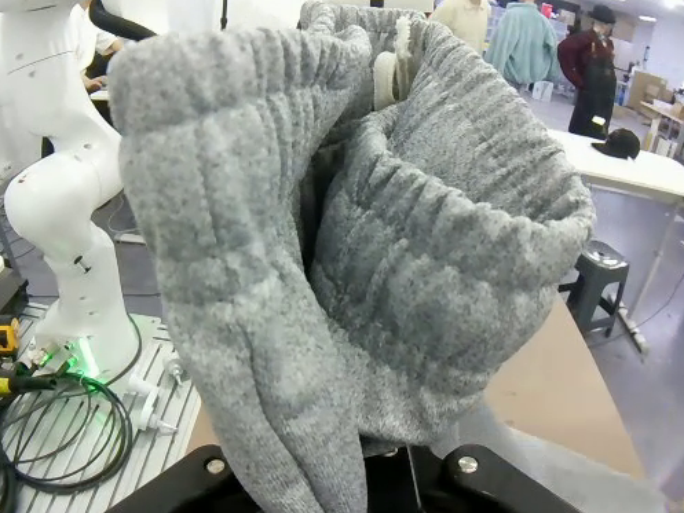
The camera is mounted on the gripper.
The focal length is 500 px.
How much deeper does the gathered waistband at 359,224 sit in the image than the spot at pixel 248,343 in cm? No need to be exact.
2 centimeters.
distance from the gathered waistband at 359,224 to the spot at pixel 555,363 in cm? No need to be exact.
74 centimeters.
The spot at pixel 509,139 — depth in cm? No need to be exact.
9 centimeters.
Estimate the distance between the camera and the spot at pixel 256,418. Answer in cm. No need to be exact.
7 centimeters.
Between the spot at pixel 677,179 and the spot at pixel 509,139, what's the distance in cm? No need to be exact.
229 centimeters.
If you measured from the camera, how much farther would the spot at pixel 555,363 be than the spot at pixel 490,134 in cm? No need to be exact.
63 centimeters.
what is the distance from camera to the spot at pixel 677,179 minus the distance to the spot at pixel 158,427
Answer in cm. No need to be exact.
113 centimeters.
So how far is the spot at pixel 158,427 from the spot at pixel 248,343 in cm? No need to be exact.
74 centimeters.
